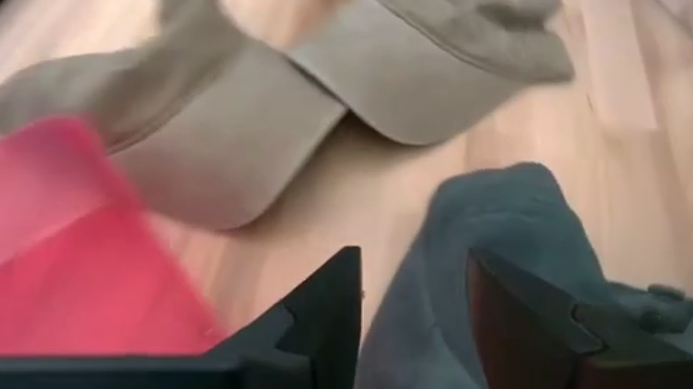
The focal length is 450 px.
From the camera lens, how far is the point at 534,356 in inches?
2.67

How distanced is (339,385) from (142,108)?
0.231 meters

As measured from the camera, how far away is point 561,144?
0.302 metres

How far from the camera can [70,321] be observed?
249mm

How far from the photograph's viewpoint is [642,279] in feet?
0.825

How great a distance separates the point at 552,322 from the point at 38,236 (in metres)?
0.284

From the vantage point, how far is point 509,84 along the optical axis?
32.4 cm

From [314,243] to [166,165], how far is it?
9.6 cm

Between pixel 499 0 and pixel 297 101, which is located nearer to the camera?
pixel 297 101

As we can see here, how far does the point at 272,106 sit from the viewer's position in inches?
10.55

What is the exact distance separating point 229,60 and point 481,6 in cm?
17.5

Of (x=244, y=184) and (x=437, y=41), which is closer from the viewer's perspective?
(x=244, y=184)

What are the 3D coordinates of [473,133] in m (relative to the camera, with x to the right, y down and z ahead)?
(0.089, -0.043, 0.310)

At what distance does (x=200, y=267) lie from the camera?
0.266 m

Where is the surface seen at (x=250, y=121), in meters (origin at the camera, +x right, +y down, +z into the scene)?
(-0.055, -0.042, 0.262)

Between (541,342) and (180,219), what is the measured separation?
249 millimetres

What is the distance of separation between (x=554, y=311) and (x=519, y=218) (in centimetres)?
14.1

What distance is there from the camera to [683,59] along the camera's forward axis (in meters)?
0.343

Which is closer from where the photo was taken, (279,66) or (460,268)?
(460,268)

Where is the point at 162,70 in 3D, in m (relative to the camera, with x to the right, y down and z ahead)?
(-0.102, -0.069, 0.258)

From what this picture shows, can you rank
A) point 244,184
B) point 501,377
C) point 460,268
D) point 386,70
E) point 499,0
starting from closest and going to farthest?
point 501,377 < point 460,268 < point 244,184 < point 386,70 < point 499,0

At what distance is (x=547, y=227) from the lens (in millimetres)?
198

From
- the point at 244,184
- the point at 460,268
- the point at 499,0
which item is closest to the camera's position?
the point at 460,268
